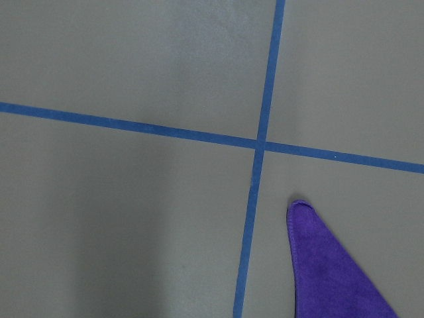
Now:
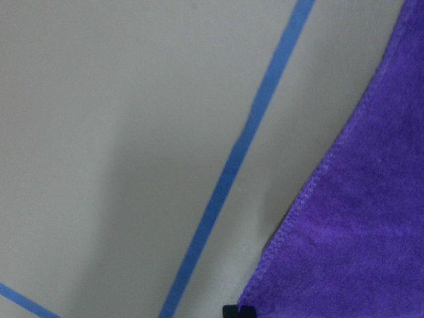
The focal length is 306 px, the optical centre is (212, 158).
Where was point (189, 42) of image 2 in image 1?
[184, 284]
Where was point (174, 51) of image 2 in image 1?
[175, 292]
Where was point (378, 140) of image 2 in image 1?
[306, 309]
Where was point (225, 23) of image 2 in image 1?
[203, 268]
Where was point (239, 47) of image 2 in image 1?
[215, 279]
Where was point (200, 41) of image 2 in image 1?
[190, 282]
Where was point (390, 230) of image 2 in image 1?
out of view
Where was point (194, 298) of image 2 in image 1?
out of view
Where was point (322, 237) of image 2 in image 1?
out of view
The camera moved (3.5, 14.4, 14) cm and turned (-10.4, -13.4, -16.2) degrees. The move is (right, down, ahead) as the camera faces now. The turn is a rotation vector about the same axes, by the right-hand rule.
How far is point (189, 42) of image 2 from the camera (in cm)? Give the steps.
Match in image 1: (184, 284)
Lens distortion: small
With the camera's turn undone = (184, 284) rotated by (10.4, 13.4, 16.2) degrees = (230, 221)
Shift in y = 221 - 42 = 179 px
Pixels from centre = 221 - 158 = 63 px
Depth = (focal length * move down - pixels from centre * move ahead) / shift = (306 * 14.4 - 63 * 14) / 179 = (4406.4 - 882) / 179 = 3524.4 / 179 = 19.7 cm
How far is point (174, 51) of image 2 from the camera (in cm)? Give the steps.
Match in image 1: (175, 292)
Lens distortion: small
With the camera's turn undone = (175, 292) rotated by (10.4, 13.4, 16.2) degrees = (220, 225)
Shift in y = 225 - 51 = 174 px
Pixels from centre = 225 - 158 = 67 px
Depth = (focal length * move down - pixels from centre * move ahead) / shift = (306 * 14.4 - 67 * 14) / 174 = (4406.4 - 938) / 174 = 3468.4 / 174 = 19.9 cm
